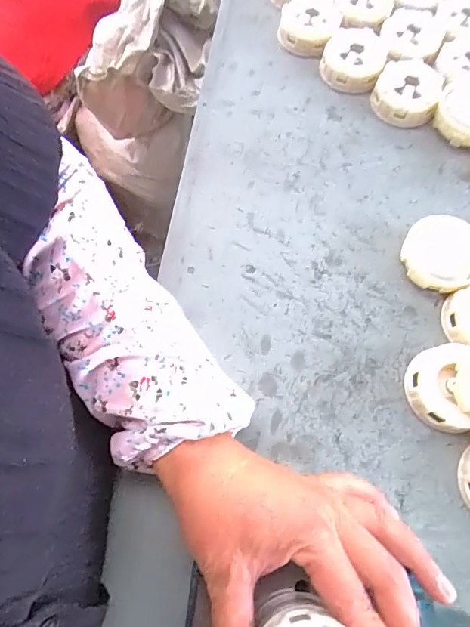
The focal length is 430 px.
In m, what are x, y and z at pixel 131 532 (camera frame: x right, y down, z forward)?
(-0.070, 0.147, 0.291)

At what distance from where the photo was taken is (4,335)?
19.0 centimetres

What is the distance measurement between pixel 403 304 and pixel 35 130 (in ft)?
0.96

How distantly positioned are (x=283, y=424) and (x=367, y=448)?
6.3 cm

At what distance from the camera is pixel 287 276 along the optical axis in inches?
14.36

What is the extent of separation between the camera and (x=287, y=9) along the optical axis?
43.7 cm

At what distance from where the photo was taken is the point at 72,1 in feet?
2.15

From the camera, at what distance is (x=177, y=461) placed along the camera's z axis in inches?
9.66

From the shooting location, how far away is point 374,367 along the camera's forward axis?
33.9 cm

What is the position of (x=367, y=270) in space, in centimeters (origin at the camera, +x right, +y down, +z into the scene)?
(11.3, -3.7, 37.0)

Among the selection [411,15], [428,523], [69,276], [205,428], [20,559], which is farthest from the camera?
[411,15]

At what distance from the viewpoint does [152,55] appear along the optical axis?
1.735ft

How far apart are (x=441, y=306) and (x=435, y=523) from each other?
16.5 centimetres

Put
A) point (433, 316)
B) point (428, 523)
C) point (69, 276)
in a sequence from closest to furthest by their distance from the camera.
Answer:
1. point (69, 276)
2. point (428, 523)
3. point (433, 316)

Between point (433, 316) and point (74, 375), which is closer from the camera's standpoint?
point (74, 375)

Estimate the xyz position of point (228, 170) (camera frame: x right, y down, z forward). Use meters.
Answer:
(-0.006, -0.132, 0.400)

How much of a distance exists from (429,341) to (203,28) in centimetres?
52.1

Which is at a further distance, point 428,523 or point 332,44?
point 332,44

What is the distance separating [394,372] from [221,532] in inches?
7.26

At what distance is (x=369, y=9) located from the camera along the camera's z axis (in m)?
0.46

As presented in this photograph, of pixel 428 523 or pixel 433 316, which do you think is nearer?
pixel 428 523

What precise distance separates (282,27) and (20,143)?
13.62 inches

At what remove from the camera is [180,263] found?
36.6 cm
